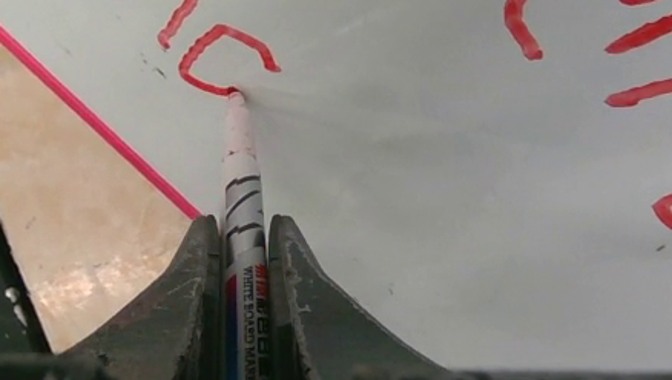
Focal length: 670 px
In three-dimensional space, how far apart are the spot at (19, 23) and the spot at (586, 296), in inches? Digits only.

7.3

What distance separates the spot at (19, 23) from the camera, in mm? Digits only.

199

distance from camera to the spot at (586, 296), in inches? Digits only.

7.3

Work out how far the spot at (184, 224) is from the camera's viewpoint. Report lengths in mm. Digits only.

268

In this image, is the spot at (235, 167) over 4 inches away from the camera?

Yes

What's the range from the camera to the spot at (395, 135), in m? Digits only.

0.173

